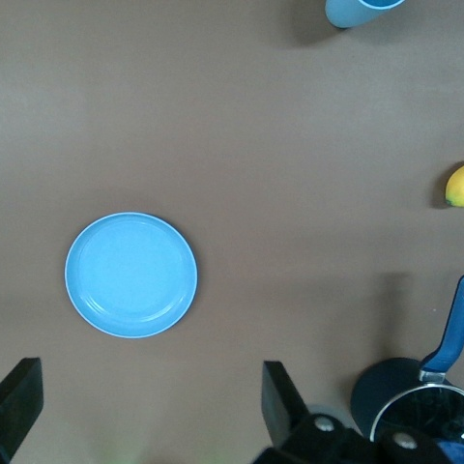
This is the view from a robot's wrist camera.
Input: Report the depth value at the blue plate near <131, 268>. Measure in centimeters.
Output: 57.4 cm
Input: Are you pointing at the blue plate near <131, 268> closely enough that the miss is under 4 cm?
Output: no
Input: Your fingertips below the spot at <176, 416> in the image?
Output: no
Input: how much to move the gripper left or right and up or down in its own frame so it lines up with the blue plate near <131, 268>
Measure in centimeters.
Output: left by 5.9 cm, down by 4.1 cm
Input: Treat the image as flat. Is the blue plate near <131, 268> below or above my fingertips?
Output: above
